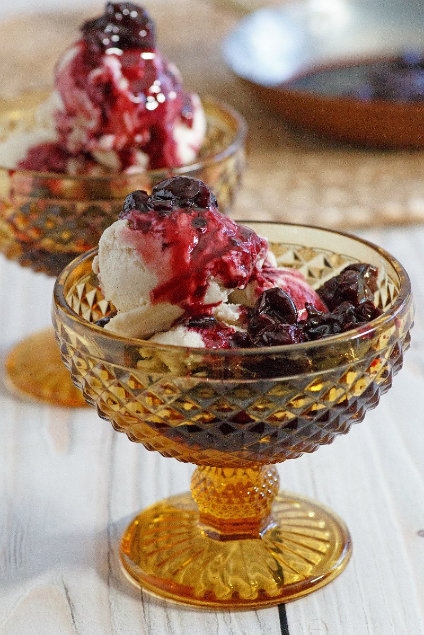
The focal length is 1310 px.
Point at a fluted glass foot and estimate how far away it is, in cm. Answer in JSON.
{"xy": [237, 557], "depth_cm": 43.4}
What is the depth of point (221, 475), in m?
0.439
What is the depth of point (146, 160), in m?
0.564
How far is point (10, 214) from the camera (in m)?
0.553
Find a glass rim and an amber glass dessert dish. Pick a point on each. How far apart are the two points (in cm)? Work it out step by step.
Glass rim: pixel (256, 350), depth ≈ 37.8 cm
Amber glass dessert dish: pixel (237, 429), depth ≈ 39.2 cm
Difference across the image ≈ 2.5 cm
Depth difference = 39.2 - 37.8 = 1.4 cm
Distance = sqrt(difference across the image^2 + depth difference^2) = sqrt(2.5^2 + 1.4^2) = 2.9 cm
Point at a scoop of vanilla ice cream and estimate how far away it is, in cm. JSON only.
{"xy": [129, 288], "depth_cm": 41.2}
